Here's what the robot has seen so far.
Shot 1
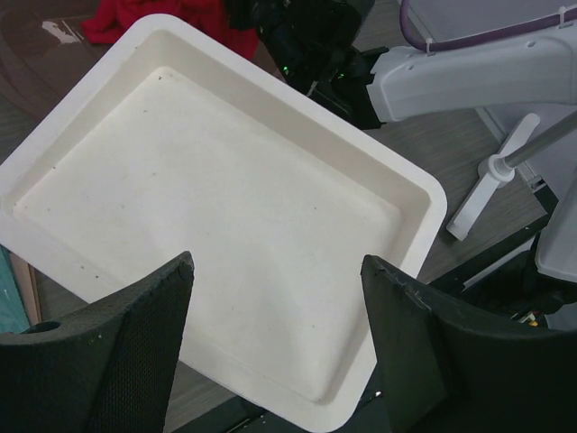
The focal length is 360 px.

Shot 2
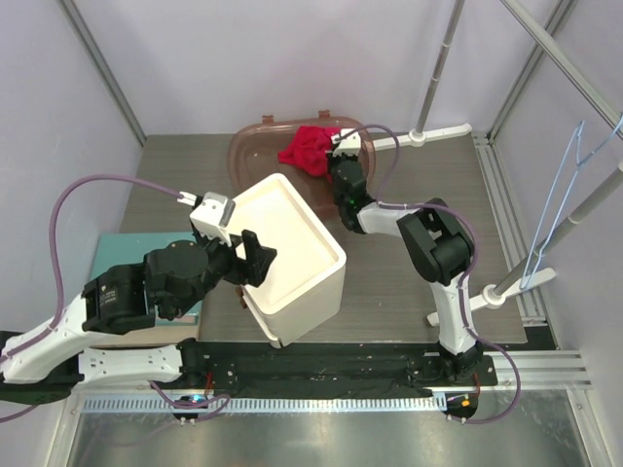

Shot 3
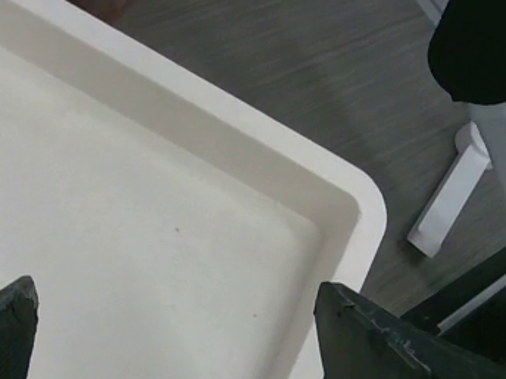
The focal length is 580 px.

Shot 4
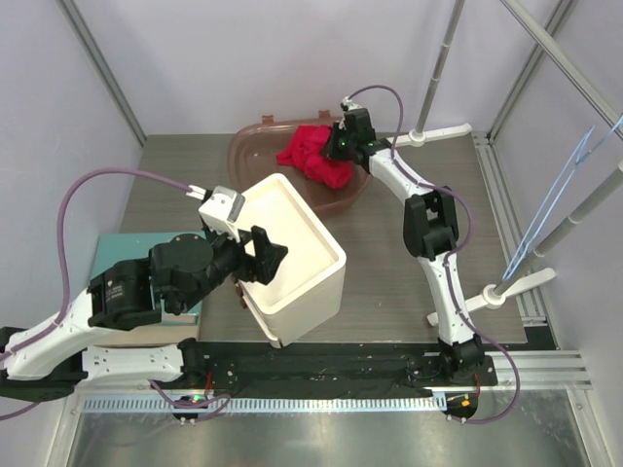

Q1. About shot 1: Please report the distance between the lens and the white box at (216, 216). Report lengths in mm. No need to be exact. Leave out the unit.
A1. 258

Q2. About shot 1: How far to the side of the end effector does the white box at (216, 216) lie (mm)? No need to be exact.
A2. 49 left

